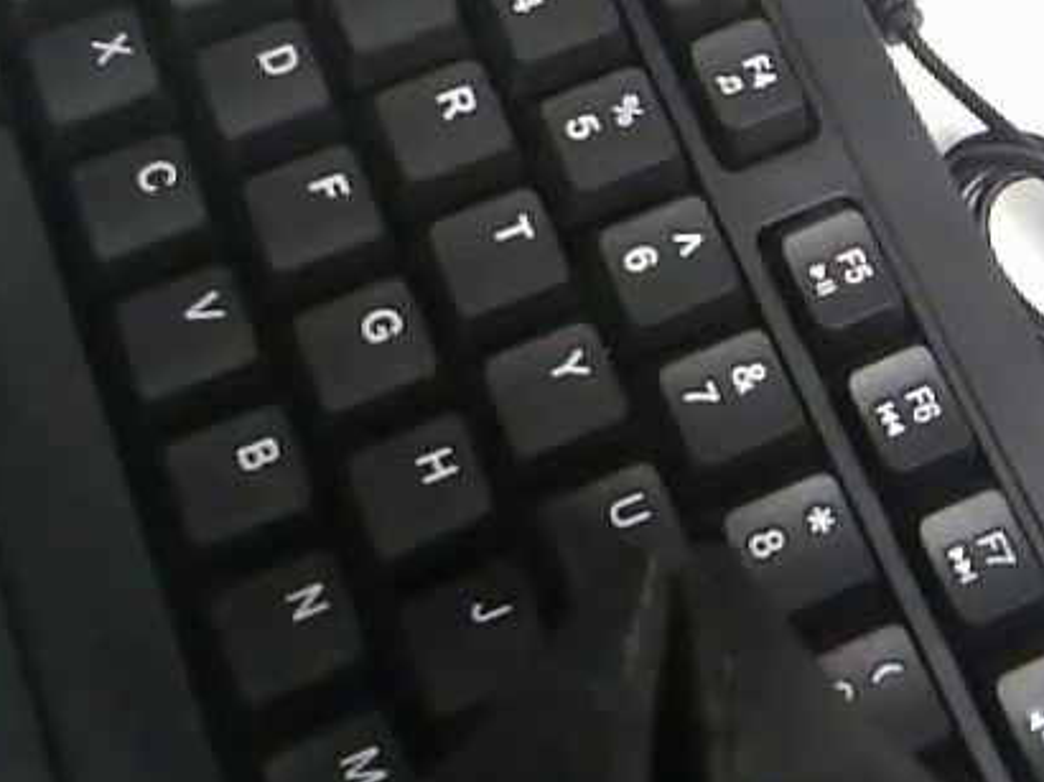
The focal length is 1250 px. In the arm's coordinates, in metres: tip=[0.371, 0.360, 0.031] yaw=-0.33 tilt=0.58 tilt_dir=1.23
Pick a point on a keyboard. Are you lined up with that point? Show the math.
Keyboard: at (390, 199)
Where the gripper would land: (666, 696)
Error right in the image ≈ -0.036 m
Error up in the image ≈ 0.059 m
Image right, in the arm's axes = (cos(yaw), sin(yaw)) = (cos(-0.33), sin(-0.33)) = (0.946, -0.324)
Image up, in the arm's axes = (-sin(yaw), cos(yaw)) = (0.324, 0.946)
Move = error right * image right + error up * image up = -0.036 * (0.946, -0.324) + 0.059 * (0.324, 0.946) = (-0.015, 0.067) m
New position = tip + move = (0.371, 0.360) + (-0.015, 0.067) = (0.356, 0.427) m
Length of the move = sqrt((-0.015)^2 + 0.067^2) = 0.069 m
Lined up (within 0.02 m)? 0.069 >= 0.02, so no
